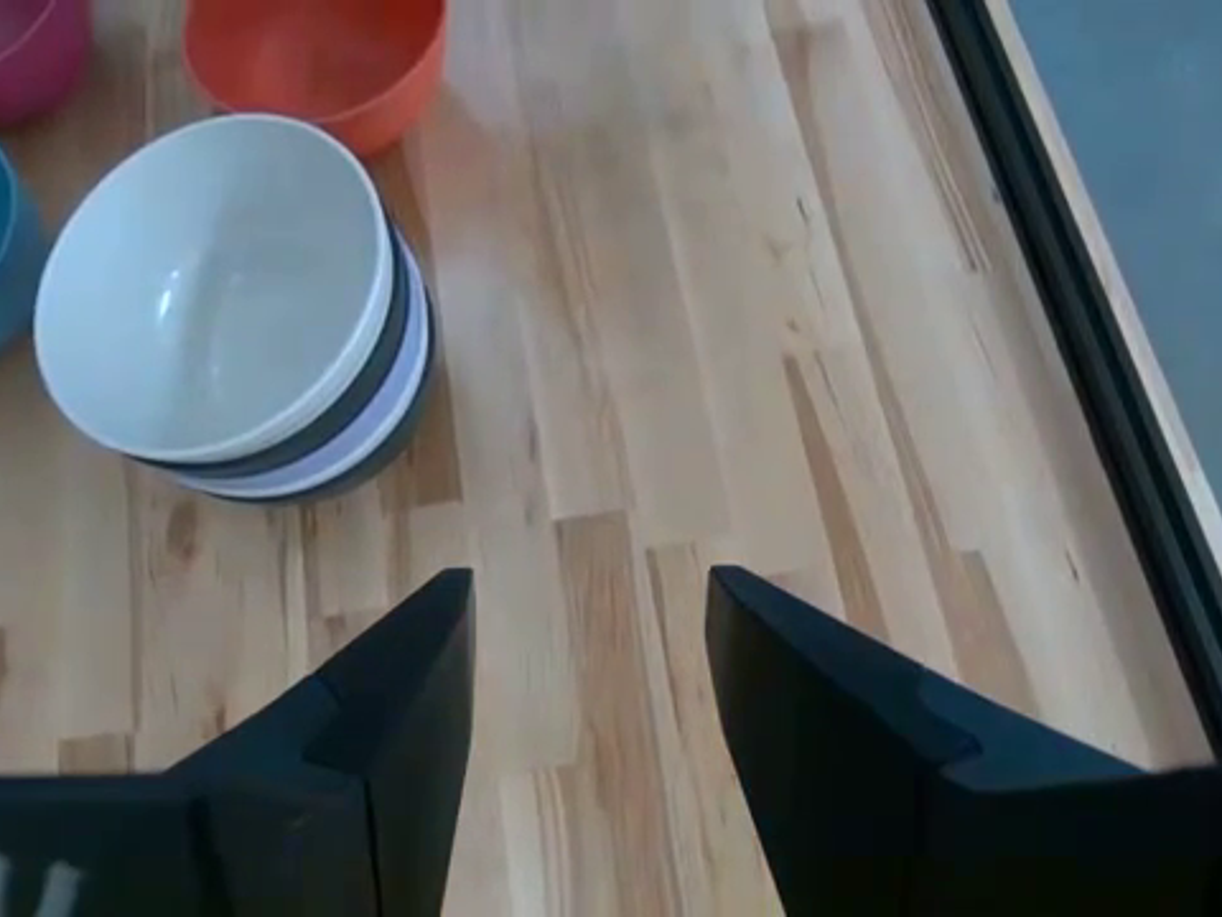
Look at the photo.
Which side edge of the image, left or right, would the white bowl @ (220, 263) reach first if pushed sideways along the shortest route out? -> left
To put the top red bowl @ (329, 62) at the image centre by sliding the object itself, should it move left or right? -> right
